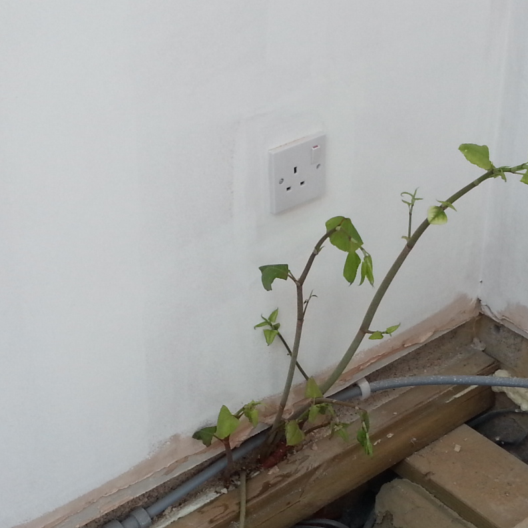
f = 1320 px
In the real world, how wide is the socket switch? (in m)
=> The socket switch measures 0.07 m across.
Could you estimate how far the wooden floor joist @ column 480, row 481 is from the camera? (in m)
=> The estimated depth of the wooden floor joist @ column 480, row 481 from the camera is 1.73 m.
